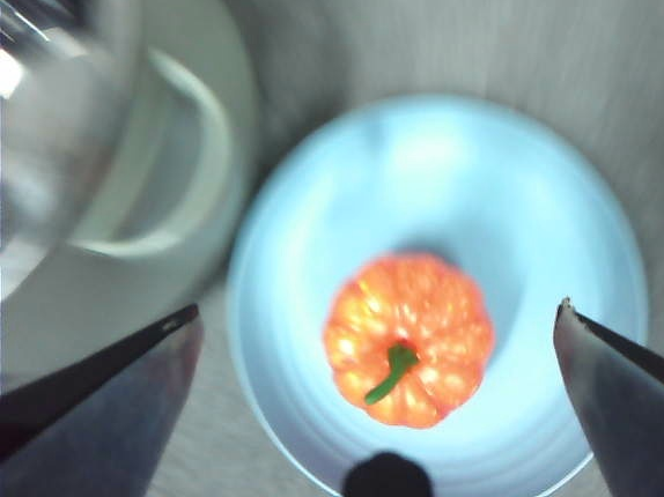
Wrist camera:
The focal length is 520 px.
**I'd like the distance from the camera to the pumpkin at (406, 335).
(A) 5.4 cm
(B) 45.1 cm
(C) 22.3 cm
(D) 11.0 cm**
(C)

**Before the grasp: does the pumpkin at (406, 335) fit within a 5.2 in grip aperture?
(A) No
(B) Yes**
(B)

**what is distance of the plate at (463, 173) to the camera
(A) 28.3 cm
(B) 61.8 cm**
(A)

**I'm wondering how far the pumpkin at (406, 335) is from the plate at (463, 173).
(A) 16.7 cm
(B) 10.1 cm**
(B)

